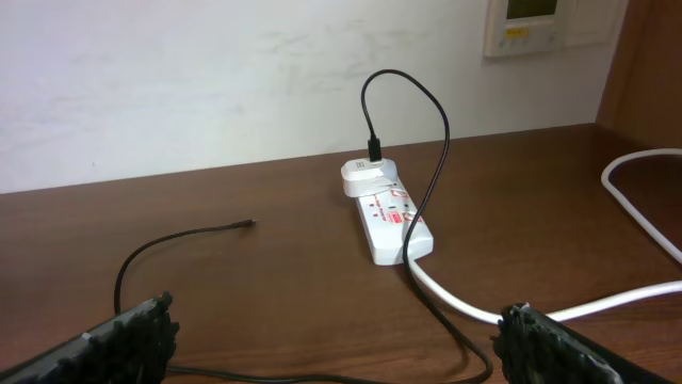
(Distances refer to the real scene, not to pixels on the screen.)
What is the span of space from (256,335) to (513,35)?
57.8 cm

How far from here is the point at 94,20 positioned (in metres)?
0.492

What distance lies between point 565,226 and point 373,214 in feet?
0.724

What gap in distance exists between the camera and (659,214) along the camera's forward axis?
396mm

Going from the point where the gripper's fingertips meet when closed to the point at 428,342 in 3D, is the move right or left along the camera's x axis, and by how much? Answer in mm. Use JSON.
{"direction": "right", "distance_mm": 74}

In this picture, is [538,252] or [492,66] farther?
[492,66]

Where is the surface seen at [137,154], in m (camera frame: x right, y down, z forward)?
(-0.343, -0.064, 0.590)

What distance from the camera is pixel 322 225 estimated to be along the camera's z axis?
436mm

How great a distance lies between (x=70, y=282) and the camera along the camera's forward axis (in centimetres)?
37.9

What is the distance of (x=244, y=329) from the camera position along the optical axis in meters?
0.306

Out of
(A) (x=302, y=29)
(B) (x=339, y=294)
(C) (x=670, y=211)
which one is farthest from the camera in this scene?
(A) (x=302, y=29)

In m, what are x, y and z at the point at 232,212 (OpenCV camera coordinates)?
(-0.146, 0.030, 0.479)

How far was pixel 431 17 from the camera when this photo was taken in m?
0.543

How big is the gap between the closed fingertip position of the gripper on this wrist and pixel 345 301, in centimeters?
24.0

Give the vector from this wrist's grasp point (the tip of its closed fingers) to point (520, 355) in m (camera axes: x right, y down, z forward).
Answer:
(0.046, 0.006, -0.009)

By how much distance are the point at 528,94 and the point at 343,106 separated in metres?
0.339

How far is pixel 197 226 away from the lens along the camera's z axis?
45.7 centimetres

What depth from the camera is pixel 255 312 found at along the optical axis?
322 mm

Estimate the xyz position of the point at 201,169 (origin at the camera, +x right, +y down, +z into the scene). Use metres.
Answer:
(-0.243, -0.040, 0.617)

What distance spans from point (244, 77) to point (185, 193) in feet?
0.678

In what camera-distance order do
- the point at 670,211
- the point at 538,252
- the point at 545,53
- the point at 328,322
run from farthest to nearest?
the point at 545,53 → the point at 670,211 → the point at 538,252 → the point at 328,322

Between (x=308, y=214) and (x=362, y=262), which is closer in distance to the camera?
(x=362, y=262)

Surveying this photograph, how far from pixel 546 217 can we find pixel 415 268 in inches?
7.90

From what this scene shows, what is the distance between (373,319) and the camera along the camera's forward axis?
0.997 feet

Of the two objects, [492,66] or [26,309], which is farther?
[492,66]

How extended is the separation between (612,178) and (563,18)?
10.76 inches

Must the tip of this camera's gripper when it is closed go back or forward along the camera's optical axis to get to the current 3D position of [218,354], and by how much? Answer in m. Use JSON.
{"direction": "forward", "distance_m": 0.191}
